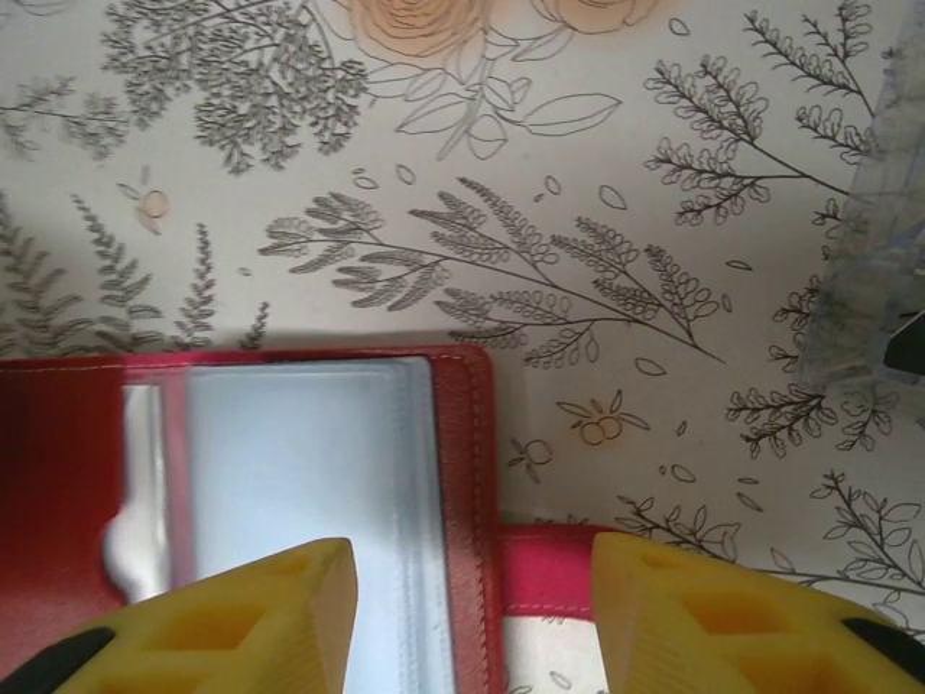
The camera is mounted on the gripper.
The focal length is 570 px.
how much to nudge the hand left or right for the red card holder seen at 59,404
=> 4.2in left
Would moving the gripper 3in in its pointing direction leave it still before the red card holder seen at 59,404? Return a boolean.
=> False
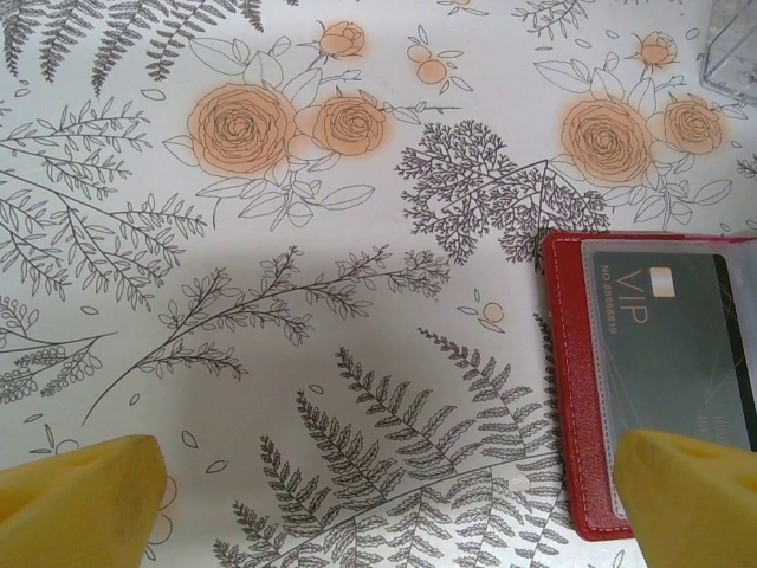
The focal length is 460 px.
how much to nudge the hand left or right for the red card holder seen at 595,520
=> 2.6in right
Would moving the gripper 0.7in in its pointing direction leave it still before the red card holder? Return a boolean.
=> True
